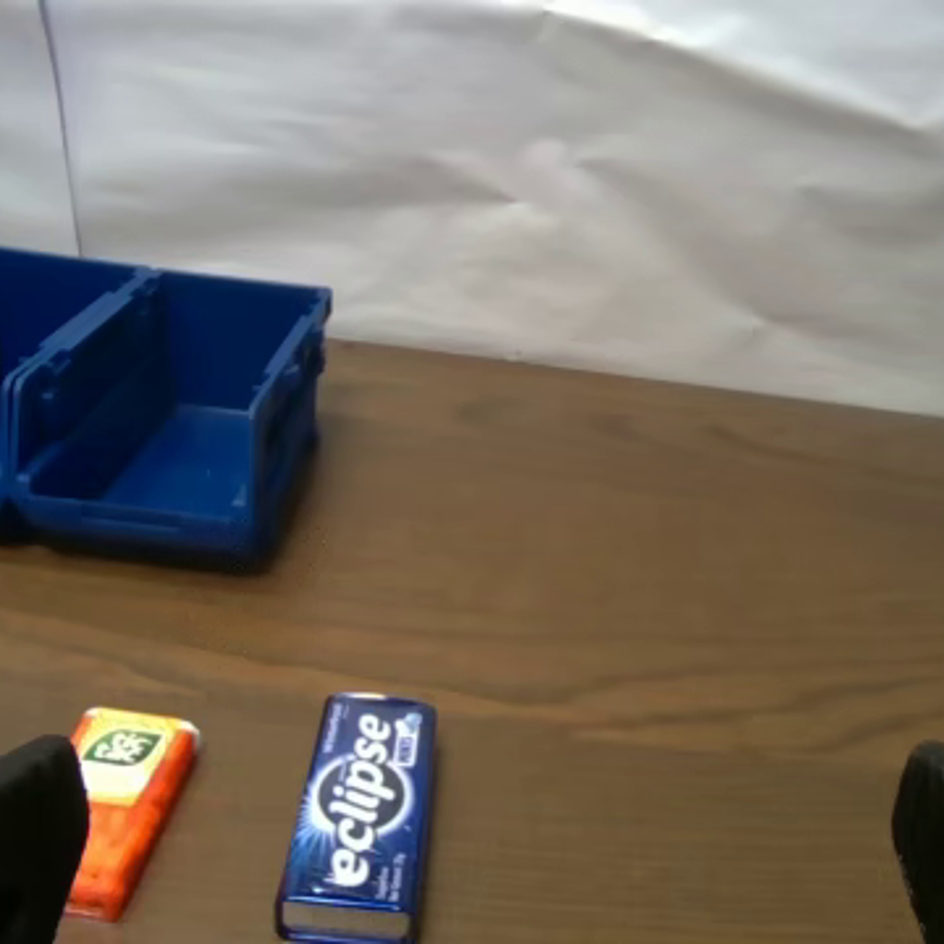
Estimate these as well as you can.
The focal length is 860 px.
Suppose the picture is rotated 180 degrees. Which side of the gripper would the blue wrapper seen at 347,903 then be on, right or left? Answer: Right.
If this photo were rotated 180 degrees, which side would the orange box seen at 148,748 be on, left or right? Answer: Right.
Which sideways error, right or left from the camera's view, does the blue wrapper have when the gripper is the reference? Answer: Left.
